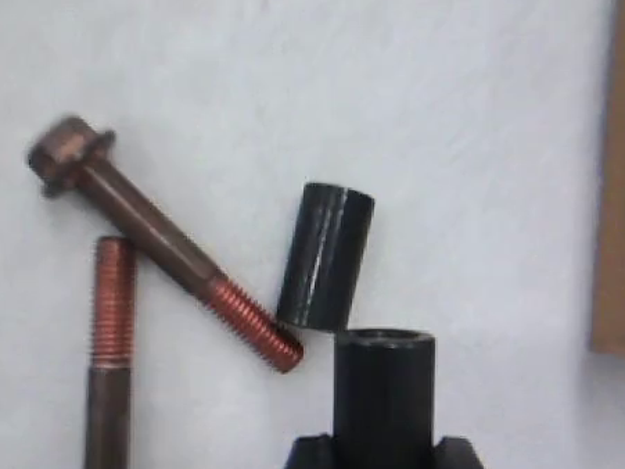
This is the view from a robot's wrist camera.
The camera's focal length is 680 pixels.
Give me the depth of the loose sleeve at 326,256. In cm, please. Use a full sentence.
The distance between the lens and the loose sleeve at 326,256 is 16.0 centimetres.

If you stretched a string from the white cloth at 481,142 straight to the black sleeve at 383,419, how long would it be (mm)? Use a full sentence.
The 3D distance between the white cloth at 481,142 and the black sleeve at 383,419 comes to 99 millimetres.

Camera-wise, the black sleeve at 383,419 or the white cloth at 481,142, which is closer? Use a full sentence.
Of the black sleeve at 383,419 and the white cloth at 481,142, the one in front from the camera's view is the black sleeve.

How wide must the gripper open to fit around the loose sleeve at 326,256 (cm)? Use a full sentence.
The estimated width of the loose sleeve at 326,256 is 1.7 centimetres.

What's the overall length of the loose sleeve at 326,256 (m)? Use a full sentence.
Measured end to end, the loose sleeve at 326,256 is approximately 0.034 metres.

